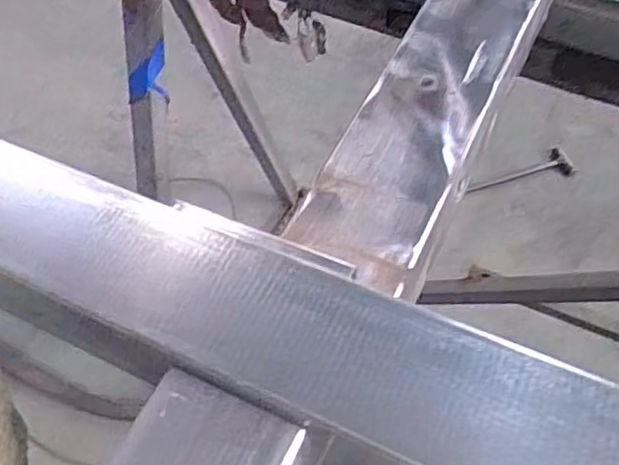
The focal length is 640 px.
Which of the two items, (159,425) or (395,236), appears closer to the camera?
(159,425)

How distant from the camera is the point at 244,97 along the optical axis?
2.901 ft

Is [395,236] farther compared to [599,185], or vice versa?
[599,185]

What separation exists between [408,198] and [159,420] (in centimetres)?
12.8

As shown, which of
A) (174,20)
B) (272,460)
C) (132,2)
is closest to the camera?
(272,460)

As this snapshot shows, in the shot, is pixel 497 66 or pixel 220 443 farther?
pixel 497 66

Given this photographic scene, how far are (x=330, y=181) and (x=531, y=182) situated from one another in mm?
1103

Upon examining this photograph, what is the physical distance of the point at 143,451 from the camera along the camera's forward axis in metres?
0.16

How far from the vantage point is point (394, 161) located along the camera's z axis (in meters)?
0.26

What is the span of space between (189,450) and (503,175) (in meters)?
1.19

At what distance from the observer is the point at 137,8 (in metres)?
0.63

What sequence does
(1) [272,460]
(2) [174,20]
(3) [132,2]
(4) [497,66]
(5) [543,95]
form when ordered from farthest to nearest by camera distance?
(5) [543,95], (2) [174,20], (3) [132,2], (4) [497,66], (1) [272,460]

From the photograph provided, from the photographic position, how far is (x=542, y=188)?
125.3 cm

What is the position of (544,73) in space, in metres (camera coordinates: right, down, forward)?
(0.173, -0.117, 0.472)

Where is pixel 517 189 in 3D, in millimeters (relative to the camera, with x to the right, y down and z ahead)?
(400, -83, 1243)

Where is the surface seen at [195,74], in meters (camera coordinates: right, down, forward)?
(-0.150, -0.207, 0.844)

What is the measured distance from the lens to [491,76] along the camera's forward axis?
0.28 meters

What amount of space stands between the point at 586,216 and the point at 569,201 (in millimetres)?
44

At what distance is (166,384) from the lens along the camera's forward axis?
16.7cm

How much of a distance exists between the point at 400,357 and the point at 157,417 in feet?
0.21

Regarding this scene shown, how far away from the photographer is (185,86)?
86.9 cm

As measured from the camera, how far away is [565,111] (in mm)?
1257

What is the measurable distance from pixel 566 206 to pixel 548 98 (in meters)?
0.21
